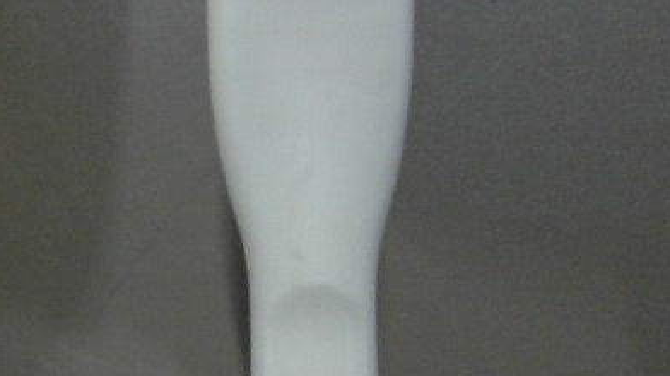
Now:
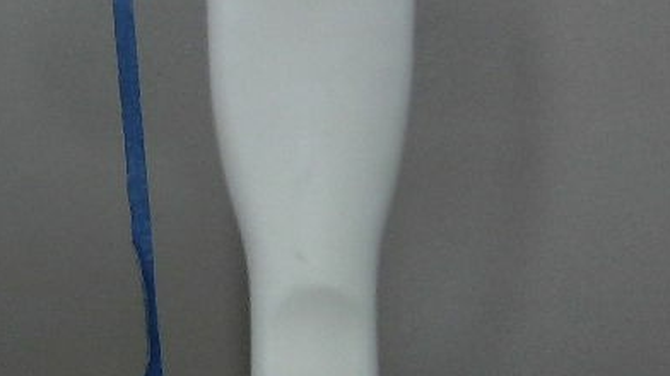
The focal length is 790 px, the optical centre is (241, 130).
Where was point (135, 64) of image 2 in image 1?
out of view
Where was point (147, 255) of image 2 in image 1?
out of view
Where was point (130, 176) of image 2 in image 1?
out of view
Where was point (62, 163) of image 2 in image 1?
out of view
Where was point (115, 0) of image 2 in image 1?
out of view
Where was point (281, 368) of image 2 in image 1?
moved
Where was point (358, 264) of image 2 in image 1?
moved
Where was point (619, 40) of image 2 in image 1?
out of view
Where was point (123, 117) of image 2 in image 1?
out of view
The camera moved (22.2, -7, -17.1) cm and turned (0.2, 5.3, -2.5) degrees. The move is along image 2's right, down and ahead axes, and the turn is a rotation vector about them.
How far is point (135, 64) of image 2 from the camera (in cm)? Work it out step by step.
Same point in image 1: out of view, so can't triangulate
Depth by eye ≈ 37.4 cm
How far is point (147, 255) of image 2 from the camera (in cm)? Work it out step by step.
Same point in image 1: out of view, so can't triangulate
Depth by eye ≈ 37.3 cm
